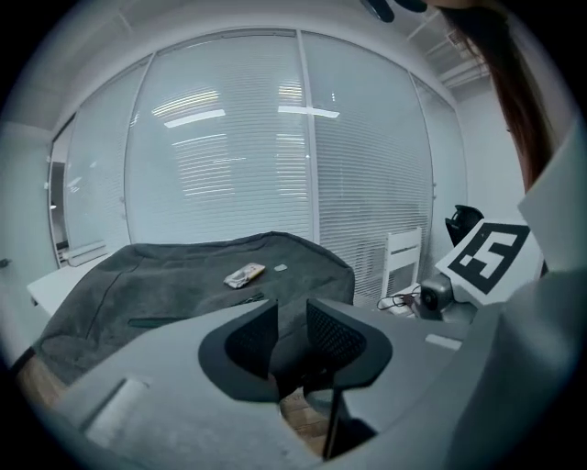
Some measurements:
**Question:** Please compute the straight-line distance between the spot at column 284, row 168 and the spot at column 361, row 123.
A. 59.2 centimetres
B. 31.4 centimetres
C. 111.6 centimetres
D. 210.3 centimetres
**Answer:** A

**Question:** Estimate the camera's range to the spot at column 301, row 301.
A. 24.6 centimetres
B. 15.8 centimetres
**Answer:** B

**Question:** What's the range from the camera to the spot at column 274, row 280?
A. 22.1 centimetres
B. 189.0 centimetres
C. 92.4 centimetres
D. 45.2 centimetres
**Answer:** A

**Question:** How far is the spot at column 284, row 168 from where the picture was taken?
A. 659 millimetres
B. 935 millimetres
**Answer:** A

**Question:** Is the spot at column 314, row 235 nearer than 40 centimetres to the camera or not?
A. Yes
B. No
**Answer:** B

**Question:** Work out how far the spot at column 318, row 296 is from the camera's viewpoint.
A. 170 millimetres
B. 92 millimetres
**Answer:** A

